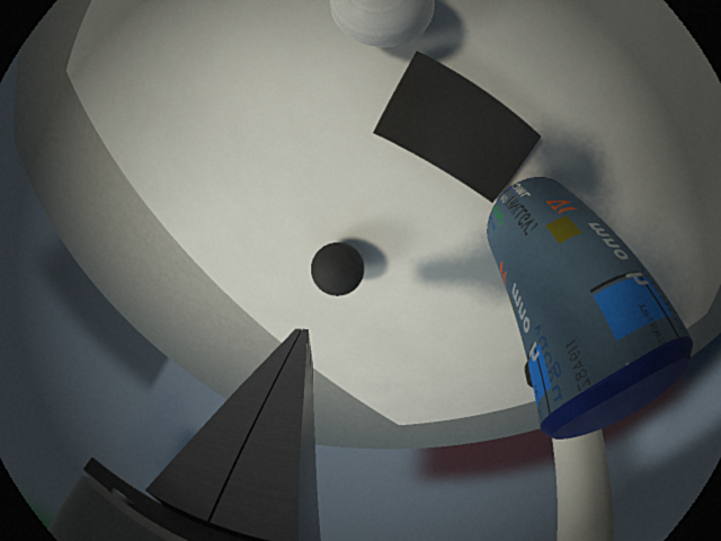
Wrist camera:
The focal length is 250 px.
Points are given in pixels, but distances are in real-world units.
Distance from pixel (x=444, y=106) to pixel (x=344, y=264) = 10.1 cm
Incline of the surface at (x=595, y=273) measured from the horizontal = 90 deg
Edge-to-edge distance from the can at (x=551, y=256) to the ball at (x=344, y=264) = 8.0 cm
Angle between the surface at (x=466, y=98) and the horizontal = 0 deg
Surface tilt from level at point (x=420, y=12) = 56 deg
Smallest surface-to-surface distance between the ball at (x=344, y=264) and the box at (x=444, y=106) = 6.8 cm
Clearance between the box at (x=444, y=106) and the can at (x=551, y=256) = 0.6 cm
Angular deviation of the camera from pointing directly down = 41 deg
